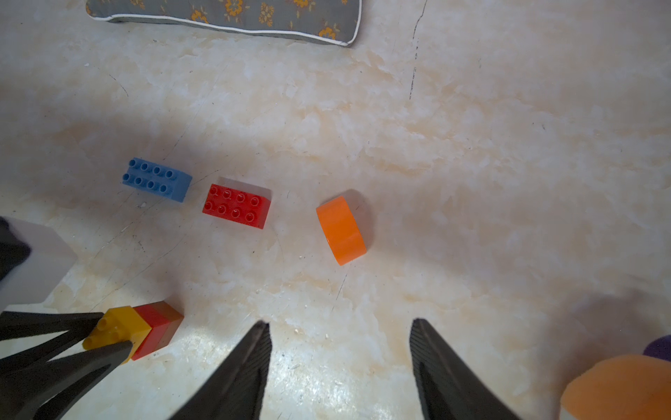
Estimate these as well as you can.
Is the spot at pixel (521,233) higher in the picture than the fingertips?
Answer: yes
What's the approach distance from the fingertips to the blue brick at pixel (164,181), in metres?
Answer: roughly 0.187 m
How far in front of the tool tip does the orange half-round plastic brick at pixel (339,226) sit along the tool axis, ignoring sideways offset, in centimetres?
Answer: roughly 13.4 cm
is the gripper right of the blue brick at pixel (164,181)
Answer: yes
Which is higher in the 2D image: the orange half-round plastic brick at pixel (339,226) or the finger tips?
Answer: the orange half-round plastic brick at pixel (339,226)
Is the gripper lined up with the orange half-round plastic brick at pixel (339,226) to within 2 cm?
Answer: no
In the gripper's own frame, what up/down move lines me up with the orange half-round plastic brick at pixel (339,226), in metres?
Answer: 0.031 m down
